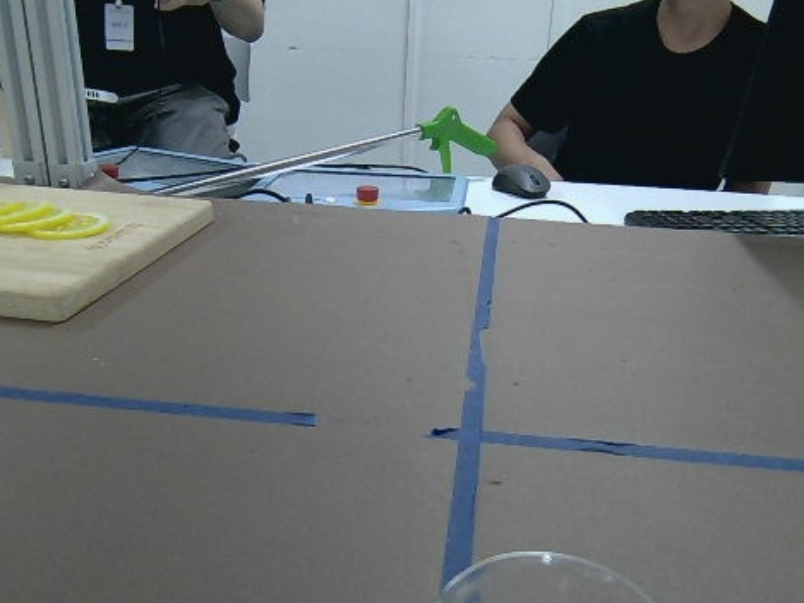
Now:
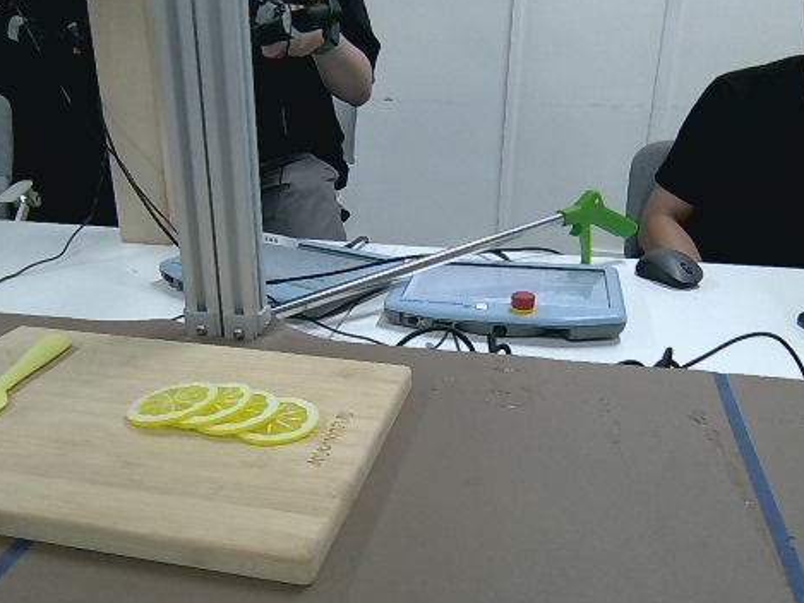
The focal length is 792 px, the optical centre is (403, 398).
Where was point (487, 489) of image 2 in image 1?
[248, 275]
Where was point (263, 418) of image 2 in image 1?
[53, 220]
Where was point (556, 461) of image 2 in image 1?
[317, 261]
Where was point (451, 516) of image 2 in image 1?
[207, 288]
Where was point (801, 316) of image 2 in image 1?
[627, 215]
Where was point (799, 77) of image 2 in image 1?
[652, 17]
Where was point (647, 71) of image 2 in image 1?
[539, 24]
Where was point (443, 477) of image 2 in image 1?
[212, 268]
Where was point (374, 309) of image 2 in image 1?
hidden
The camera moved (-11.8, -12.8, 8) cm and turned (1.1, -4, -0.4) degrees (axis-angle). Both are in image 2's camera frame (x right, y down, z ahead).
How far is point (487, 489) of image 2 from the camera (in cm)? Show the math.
In image 1: (248, 275)
Lens distortion: small
With the camera's turn undone = (248, 275) rotated by (-1.1, 4, 0.4) degrees = (306, 291)
Parallax in y = 291 - 489 = -198 px
Pixels from centre = 291 - 398 = -107 px
Depth = (focal length * move down - pixels from centre * move ahead) / parallax = (792 * (-12.8) - (-107) * 8) / (-198) = (-10137.6 - (-856)) / (-198) = -9281.6 / (-198) = 46.9 cm
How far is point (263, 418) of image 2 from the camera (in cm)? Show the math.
In image 1: (53, 220)
Lens distortion: small
With the camera's turn undone = (53, 220) rotated by (-1.1, 4, 0.4) degrees = (120, 238)
Parallax in y = 238 - 418 = -180 px
Pixels from centre = 238 - 398 = -160 px
Depth = (focal length * move down - pixels from centre * move ahead) / parallax = (792 * (-12.8) - (-160) * 8) / (-180) = (-10137.6 - (-1280)) / (-180) = -8857.6 / (-180) = 49.2 cm
